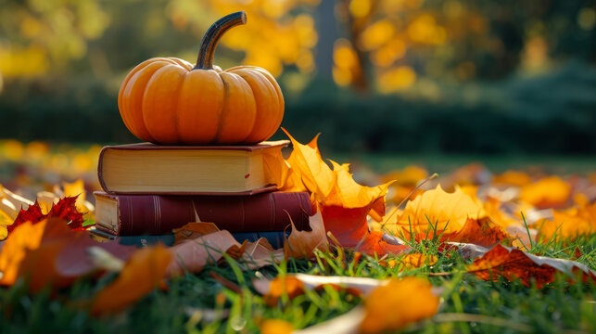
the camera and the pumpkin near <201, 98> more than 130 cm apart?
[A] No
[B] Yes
A
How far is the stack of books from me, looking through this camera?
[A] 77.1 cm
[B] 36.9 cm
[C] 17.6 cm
A
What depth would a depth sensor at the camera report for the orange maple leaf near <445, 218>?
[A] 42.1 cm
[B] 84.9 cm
B
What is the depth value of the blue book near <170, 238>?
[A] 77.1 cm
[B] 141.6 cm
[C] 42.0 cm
A
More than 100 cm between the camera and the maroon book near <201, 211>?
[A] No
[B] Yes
A
